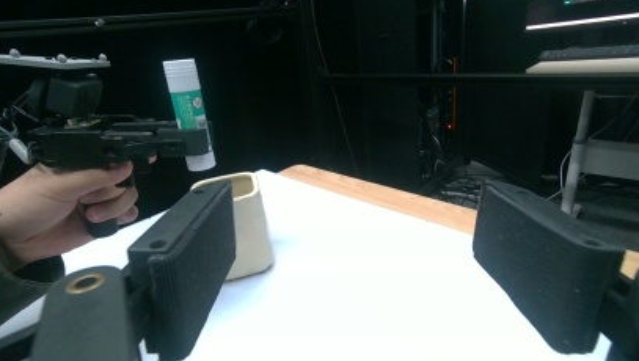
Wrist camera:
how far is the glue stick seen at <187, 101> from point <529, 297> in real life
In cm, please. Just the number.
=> 28.5
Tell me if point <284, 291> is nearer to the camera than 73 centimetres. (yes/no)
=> Yes.
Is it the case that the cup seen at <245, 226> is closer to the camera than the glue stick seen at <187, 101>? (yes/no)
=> No.
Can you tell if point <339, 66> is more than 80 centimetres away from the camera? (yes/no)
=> Yes.
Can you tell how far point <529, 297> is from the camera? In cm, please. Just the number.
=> 7.5
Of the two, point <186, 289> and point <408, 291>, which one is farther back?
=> point <408, 291>
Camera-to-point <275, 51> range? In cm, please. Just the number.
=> 141.5
